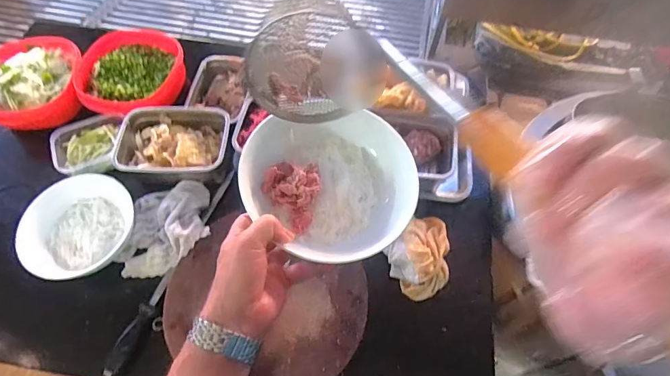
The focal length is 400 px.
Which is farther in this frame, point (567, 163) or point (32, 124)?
point (32, 124)

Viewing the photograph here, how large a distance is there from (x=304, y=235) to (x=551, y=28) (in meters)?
1.778

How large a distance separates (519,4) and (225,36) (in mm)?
1311

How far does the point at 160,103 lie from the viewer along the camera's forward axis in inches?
33.12

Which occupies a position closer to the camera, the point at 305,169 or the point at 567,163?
the point at 567,163

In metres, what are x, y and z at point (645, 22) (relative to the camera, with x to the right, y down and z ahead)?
(1.285, -0.685, 1.690)

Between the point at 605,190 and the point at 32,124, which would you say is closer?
the point at 605,190

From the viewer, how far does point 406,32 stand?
198.5 centimetres

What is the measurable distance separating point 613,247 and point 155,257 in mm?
722

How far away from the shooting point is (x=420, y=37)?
1934 millimetres

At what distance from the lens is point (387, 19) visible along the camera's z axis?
2.059 m

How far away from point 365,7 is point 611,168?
214.6 centimetres

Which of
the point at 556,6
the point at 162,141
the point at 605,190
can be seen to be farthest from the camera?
the point at 556,6

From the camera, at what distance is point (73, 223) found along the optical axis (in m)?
0.732

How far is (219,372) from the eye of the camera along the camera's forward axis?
0.347 meters

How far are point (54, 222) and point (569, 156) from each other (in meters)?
0.824

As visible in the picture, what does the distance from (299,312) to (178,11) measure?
1.886 meters

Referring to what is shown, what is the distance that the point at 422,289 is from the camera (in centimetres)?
71.3

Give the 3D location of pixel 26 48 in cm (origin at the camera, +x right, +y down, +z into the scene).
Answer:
(-65.0, -29.4, 83.6)

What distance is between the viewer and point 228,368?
352 millimetres

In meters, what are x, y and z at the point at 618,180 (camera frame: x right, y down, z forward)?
(0.111, -0.003, 0.160)

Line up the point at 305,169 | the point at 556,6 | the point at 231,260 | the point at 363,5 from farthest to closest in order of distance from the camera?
the point at 363,5 → the point at 556,6 → the point at 305,169 → the point at 231,260

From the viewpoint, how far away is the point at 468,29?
201.5 cm
